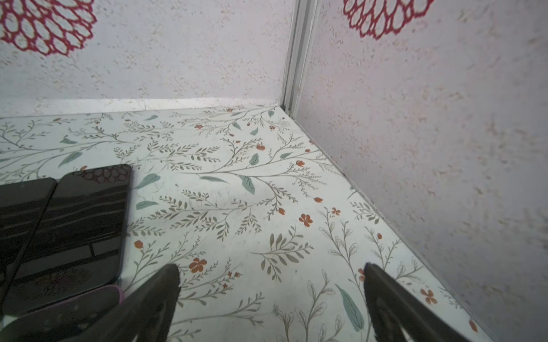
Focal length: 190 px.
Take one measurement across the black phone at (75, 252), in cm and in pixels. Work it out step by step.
Physical size ≈ 14.4 cm
Opposite edges: (54, 302), (114, 165)
Size in the image = √((114 - 54)² + (302 - 165)²) = 150 px
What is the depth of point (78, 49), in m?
0.333
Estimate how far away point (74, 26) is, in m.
0.317
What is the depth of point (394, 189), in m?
0.300
